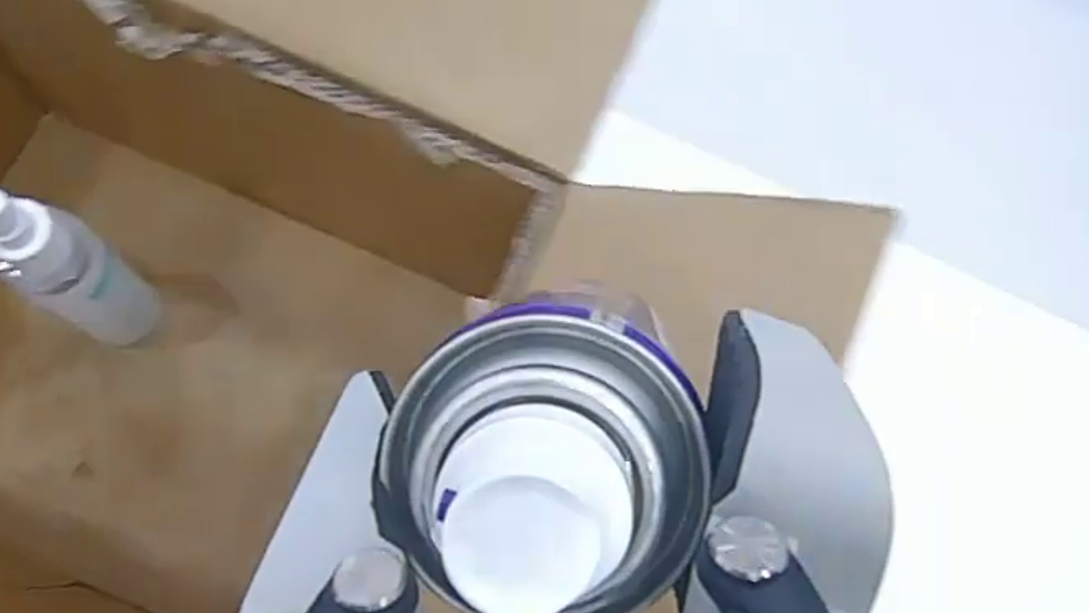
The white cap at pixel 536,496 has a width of 23 mm.
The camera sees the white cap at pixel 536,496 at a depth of 84 mm.
